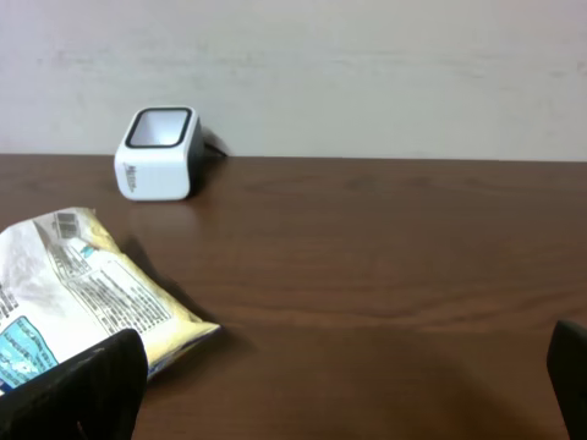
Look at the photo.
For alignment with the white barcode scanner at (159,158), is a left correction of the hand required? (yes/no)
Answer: yes
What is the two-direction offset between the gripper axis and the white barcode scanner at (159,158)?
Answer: left: 214 millimeters; down: 58 millimeters
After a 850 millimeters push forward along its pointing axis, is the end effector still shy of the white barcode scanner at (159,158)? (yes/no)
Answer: no
